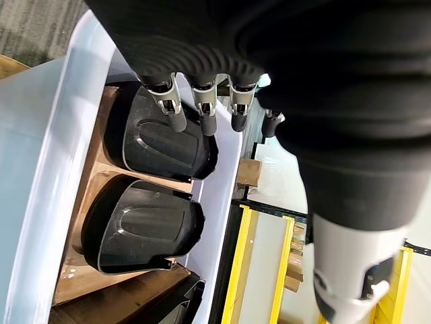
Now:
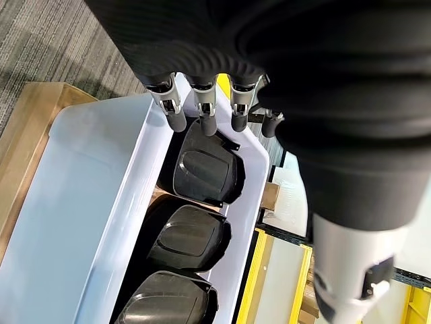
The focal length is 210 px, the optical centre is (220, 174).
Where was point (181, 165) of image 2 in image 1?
[138, 138]
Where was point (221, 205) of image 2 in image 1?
[189, 180]
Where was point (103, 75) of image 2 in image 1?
[49, 46]
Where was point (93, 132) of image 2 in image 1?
[22, 104]
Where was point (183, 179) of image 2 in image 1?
[142, 154]
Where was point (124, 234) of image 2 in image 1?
[53, 216]
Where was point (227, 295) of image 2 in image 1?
[207, 271]
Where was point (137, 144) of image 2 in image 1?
[55, 108]
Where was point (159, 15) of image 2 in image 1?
on the gripper
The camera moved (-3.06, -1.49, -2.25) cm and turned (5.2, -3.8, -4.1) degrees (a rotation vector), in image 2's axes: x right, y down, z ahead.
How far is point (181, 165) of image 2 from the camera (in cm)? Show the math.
Same point in image 1: (138, 138)
Lens distortion: small
Without the rotation = (138, 138) rotated by (-5.2, 3.8, 4.1) degrees = (157, 153)
Parallax in x = 157 - 181 = -24 px
Pixels from centre = 157 - 220 = -63 px
Depth = (focal length × move right - pixels from centre × move ahead) / parallax = (210 × (-3.06) - (-63) × (-2.25)) / (-24) = (-642.6 - 141.75) / (-24) = -784.35 / (-24) = 32.7 cm
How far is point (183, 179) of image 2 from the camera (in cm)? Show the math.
Same point in image 1: (142, 154)
Lens distortion: small
Without the rotation = (142, 154) rotated by (-5.2, 3.8, 4.1) degrees = (159, 168)
Parallax in x = 159 - 183 = -24 px
Pixels from centre = 159 - 220 = -61 px
Depth = (focal length × move right - pixels from centre × move ahead) / parallax = (210 × (-3.06) - (-61) × (-2.25)) / (-24) = (-642.6 - 137.25) / (-24) = -779.85 / (-24) = 32.5 cm
